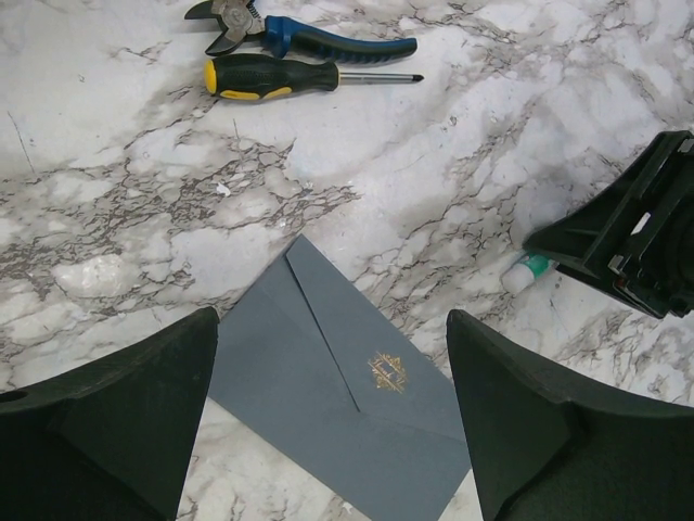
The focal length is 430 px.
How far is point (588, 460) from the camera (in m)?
0.064
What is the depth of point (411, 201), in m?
0.313
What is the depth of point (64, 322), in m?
0.223
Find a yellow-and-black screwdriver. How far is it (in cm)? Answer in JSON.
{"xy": [234, 76], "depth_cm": 23.9}
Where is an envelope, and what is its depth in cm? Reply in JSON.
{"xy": [317, 371], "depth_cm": 27.8}
